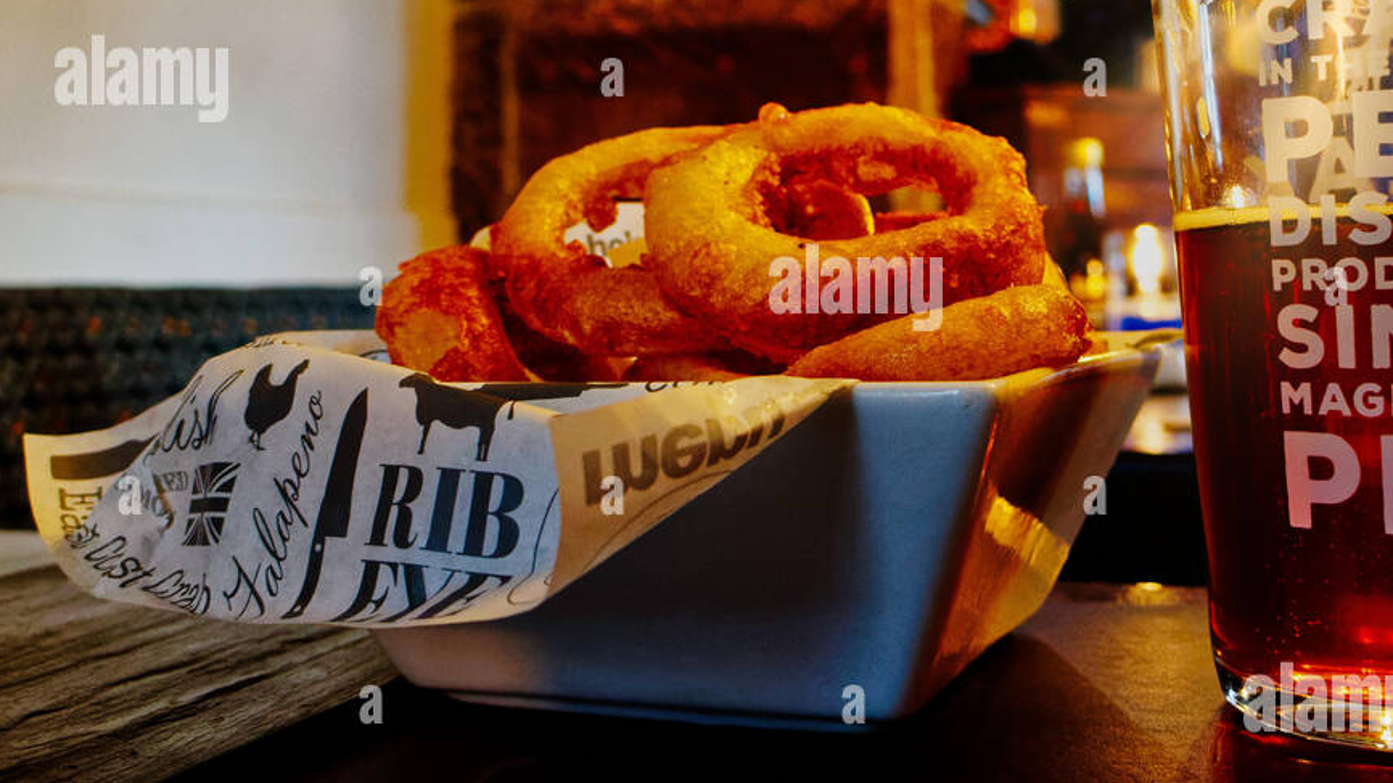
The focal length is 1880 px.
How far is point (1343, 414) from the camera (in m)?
0.291
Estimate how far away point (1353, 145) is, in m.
0.288
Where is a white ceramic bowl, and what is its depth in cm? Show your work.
Location: (822, 563)
Endpoints: (422, 684), (1149, 381)
Apparent span = √((1149 - 422)² + (684 - 381)²) = 788 px
True span ≈ 12.6 cm
Distance from the camera = focal length × true span / apparent span = 1880 × 12.6 / 788 = 30.1 cm
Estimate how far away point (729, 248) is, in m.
0.334
